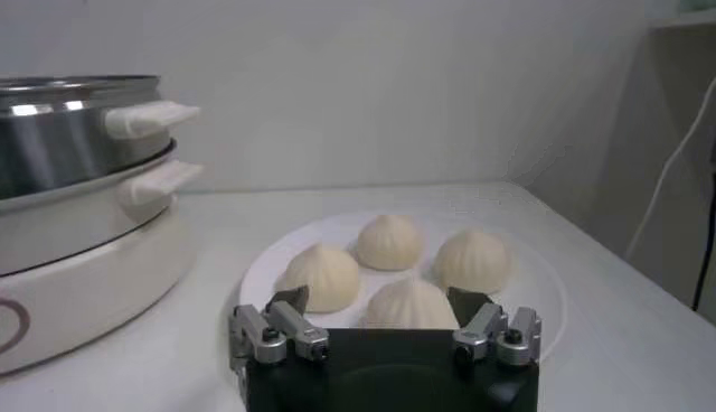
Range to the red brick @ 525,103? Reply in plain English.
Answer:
This image doesn't seem to have a red brick in it.
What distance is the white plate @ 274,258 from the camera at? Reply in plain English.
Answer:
Along the camera's viewing axis, the white plate @ 274,258 is 43.5 cm out.
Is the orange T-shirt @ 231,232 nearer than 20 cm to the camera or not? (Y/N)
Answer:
I don't see any orange T-shirt in this image.
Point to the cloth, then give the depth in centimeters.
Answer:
This photo doesn't show any cloth.
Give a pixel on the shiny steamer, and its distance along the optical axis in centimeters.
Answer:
67,134, 26.5 cm
